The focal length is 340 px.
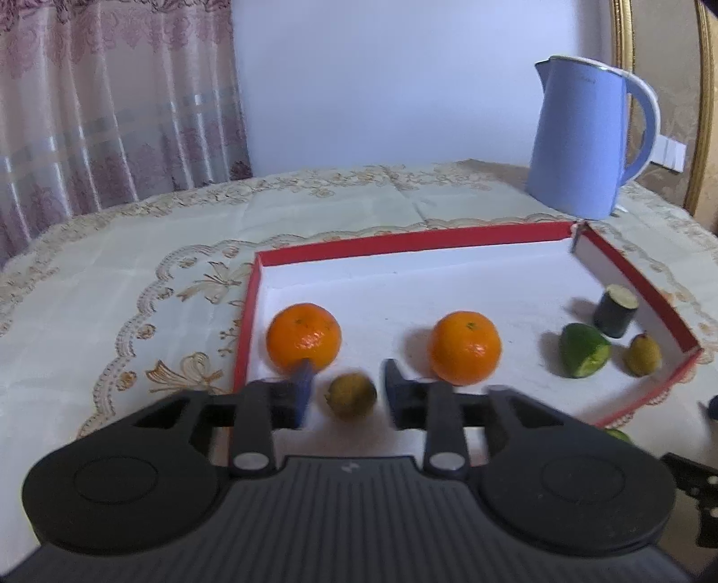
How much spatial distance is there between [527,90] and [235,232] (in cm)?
96.4

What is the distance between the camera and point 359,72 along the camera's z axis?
908mm

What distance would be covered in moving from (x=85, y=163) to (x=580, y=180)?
105.1 centimetres

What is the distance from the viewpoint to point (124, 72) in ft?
1.928

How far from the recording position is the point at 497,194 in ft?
1.439

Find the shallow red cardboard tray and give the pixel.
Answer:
(246, 323)

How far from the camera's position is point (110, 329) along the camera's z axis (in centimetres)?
23.2

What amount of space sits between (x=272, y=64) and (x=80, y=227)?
33.63 inches

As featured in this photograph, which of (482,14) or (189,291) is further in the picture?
(482,14)

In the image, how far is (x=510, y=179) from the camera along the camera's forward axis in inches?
19.49

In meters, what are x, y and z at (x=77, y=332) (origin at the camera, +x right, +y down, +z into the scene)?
(-0.249, 0.043, 0.227)

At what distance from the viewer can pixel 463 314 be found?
0.180 meters

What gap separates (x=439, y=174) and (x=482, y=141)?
0.586m

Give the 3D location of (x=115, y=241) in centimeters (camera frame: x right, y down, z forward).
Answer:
(-31.8, -5.9, 36.9)

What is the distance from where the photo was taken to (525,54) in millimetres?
721

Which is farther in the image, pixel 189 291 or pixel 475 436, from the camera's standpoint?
pixel 189 291

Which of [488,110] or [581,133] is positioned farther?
[488,110]

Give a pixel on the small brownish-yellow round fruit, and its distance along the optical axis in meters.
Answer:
[351, 395], 0.143 meters

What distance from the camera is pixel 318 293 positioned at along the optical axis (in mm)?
257
